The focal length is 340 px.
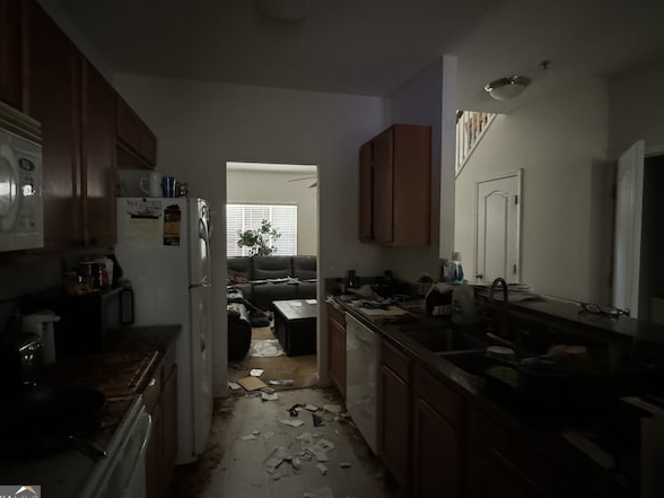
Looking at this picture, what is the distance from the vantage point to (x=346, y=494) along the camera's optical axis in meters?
1.99

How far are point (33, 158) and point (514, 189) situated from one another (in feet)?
13.1

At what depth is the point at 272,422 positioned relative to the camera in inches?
105

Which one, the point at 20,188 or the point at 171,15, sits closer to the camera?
the point at 20,188

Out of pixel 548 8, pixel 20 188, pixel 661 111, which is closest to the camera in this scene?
pixel 20 188

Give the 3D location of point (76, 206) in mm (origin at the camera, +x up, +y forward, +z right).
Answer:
(187, 1459, -1115)

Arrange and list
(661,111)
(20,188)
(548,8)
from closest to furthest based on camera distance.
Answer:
(20,188) < (548,8) < (661,111)

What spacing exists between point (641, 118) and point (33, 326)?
4.09m

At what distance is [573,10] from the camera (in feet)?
6.46

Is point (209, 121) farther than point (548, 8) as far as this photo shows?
Yes

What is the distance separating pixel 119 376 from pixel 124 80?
249cm

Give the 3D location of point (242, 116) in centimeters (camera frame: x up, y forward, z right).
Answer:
(118, 302, -80)

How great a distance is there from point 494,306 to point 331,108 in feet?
7.36

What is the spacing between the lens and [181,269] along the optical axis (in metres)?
2.11

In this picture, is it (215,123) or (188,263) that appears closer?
(188,263)

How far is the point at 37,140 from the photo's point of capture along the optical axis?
3.37ft

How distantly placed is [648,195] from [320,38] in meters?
3.03

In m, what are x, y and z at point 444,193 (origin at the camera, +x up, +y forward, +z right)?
(0.41, 2.57, 0.83)

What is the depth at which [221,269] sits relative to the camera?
9.98 feet

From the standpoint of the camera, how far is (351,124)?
10.8 ft

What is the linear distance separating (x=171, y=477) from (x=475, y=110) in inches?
162

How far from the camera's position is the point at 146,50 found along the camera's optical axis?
2.37 meters

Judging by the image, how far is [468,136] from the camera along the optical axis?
15.3 ft
